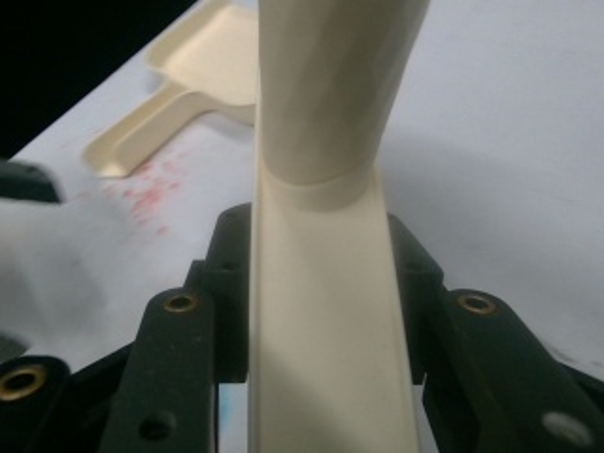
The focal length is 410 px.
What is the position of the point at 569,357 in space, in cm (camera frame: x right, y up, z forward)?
(8.0, -4.0, 12.9)

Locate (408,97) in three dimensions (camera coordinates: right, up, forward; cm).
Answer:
(5.5, 6.8, 22.0)

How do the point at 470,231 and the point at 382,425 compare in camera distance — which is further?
the point at 470,231

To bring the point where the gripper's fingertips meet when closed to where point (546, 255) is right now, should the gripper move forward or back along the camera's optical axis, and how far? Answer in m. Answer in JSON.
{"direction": "forward", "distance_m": 0.037}

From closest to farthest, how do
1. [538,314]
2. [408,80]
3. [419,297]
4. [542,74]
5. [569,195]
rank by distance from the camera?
[419,297] → [538,314] → [569,195] → [542,74] → [408,80]

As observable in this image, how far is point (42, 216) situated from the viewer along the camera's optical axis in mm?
268

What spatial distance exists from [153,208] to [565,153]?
202 millimetres

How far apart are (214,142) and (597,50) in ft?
0.654

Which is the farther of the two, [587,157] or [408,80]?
[408,80]

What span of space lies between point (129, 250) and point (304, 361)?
17.7 centimetres

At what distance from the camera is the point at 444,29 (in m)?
0.244

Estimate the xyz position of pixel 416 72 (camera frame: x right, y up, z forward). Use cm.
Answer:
(6.2, 8.4, 23.0)

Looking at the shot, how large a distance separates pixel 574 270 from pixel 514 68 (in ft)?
0.370

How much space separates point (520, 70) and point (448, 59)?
0.122ft

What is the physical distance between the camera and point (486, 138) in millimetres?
188

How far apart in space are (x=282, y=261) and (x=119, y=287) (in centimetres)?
15.5

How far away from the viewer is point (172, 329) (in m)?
0.065

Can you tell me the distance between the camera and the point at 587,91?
0.608ft

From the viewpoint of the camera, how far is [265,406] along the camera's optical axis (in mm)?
67

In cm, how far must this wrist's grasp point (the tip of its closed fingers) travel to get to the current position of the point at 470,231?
8.3

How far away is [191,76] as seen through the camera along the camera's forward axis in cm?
30.6

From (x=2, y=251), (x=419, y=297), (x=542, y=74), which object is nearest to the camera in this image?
(x=419, y=297)

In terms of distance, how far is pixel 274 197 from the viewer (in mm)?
92

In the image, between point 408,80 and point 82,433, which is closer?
point 82,433

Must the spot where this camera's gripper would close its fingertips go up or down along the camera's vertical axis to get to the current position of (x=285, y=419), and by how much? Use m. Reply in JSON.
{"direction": "down", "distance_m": 0.023}

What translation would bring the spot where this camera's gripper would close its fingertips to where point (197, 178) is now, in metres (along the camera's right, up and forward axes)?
(-0.062, 0.037, 0.125)

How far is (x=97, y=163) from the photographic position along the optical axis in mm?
261
